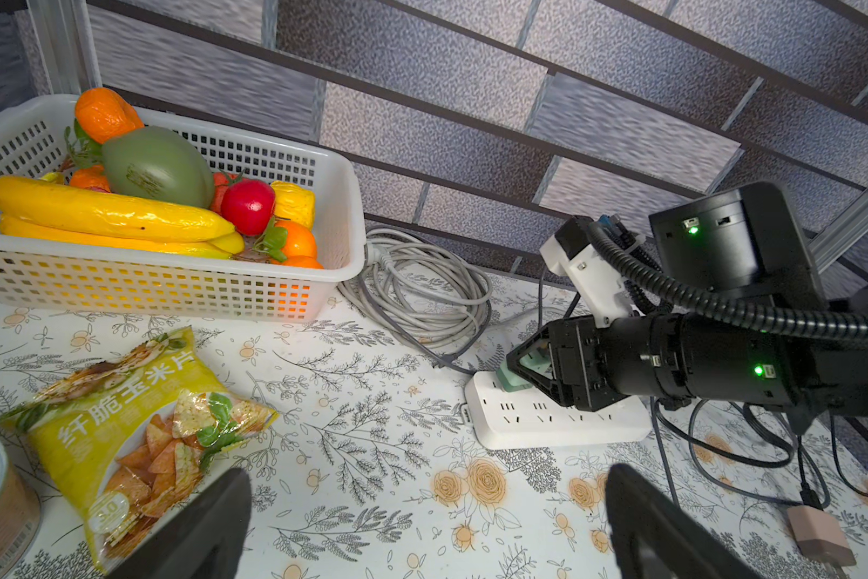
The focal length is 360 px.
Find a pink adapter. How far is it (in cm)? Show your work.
Location: (819, 537)
Edges: (802, 551), (842, 530)
Apparent size = sqrt((842 - 802)^2 + (551 - 530)^2) = 45 px
Physical size: about 5.0 cm
Depth = focal length * physical size / apparent size = 360 * 5.0 / 45 = 40.0 cm
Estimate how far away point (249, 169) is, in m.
0.506
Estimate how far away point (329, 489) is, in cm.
30.5
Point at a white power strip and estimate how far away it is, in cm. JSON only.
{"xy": [556, 421], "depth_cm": 39.3}
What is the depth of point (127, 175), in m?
0.349
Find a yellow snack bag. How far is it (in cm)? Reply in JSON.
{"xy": [146, 430], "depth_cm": 25.5}
